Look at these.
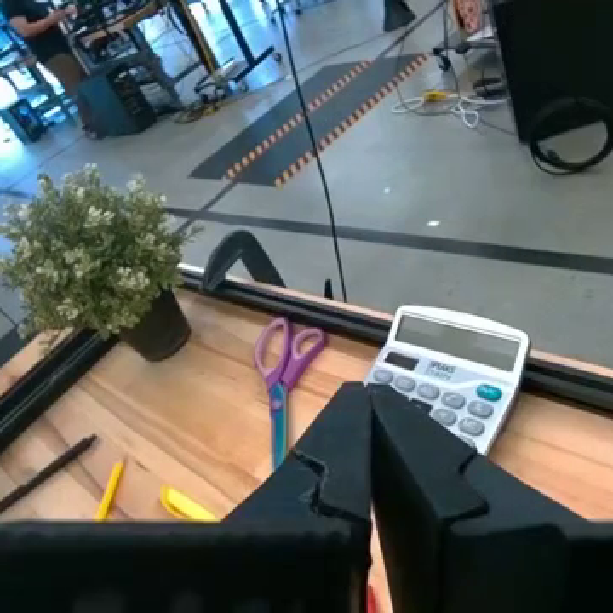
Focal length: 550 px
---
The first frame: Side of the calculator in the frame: right.
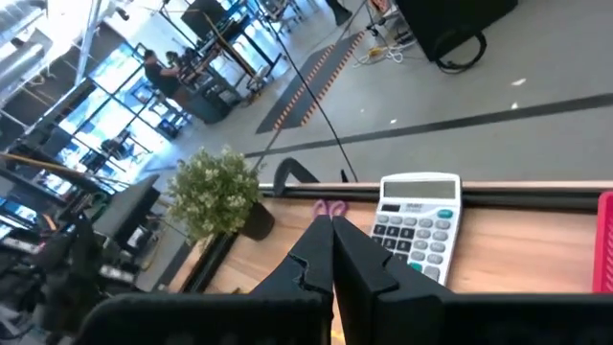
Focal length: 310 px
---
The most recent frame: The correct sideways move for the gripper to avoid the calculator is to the left.
